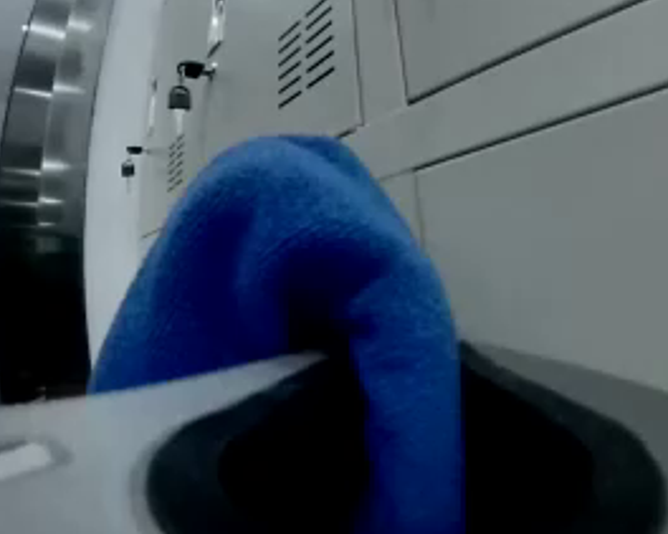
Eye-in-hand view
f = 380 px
Between the blue cloth at pixel x=297, y=272 and the point at x=436, y=183, how far is it? In centimeters, please. Answer: In the real scene, the point at x=436, y=183 and the blue cloth at pixel x=297, y=272 are separated by 8.6 centimetres, point to point.
Is the point at x=461, y=264 nearer to the point the photo was taken from than the blue cloth at pixel x=297, y=272? Answer: No.
How much more depth does the point at x=77, y=216 have than the point at x=590, y=236? In centimeters, please. Answer: The front-to-back separation from the point at x=590, y=236 back to the point at x=77, y=216 is 51.2 centimetres.
